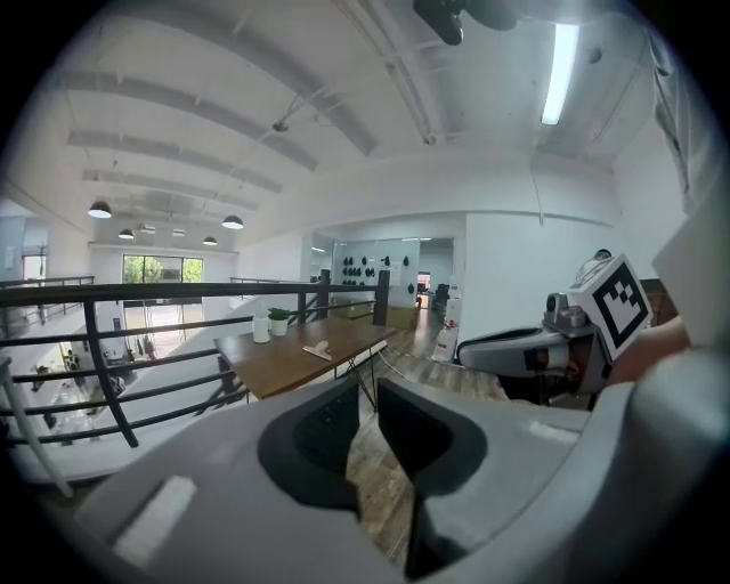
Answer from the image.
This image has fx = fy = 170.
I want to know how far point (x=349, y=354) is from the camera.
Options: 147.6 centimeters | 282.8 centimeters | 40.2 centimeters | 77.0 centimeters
77.0 centimeters

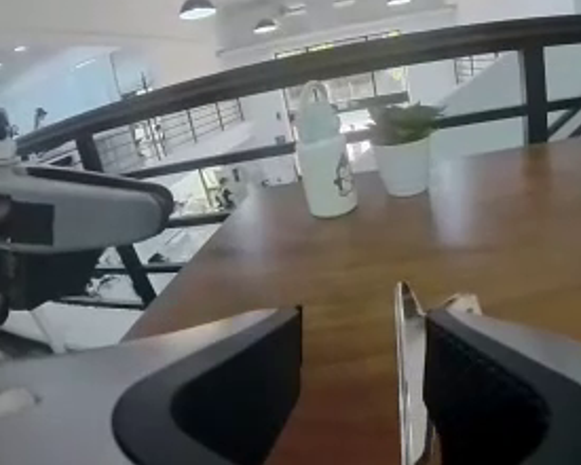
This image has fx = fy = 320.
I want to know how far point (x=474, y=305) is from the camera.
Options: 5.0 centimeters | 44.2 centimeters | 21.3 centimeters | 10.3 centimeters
21.3 centimeters

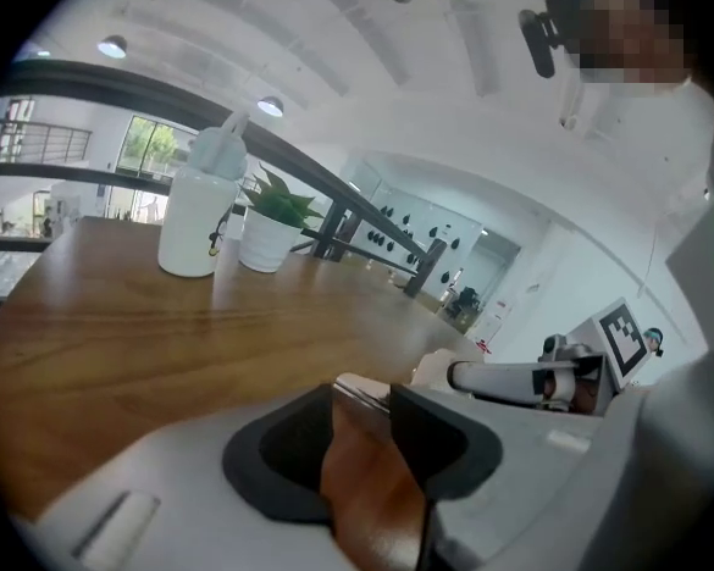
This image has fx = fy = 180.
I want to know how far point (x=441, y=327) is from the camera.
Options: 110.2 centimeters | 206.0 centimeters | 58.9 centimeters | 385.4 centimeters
58.9 centimeters

